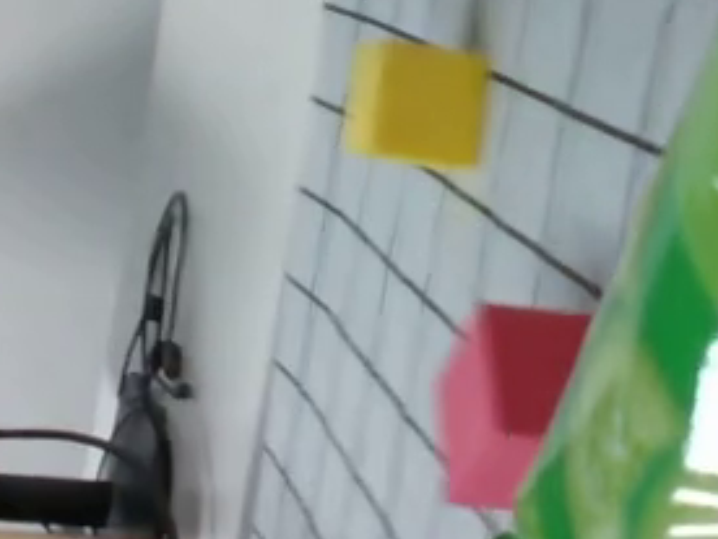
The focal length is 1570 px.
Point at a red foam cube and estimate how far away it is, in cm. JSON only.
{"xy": [513, 360], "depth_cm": 37.2}
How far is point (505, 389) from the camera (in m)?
0.368
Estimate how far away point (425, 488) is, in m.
0.494
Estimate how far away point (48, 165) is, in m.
1.313
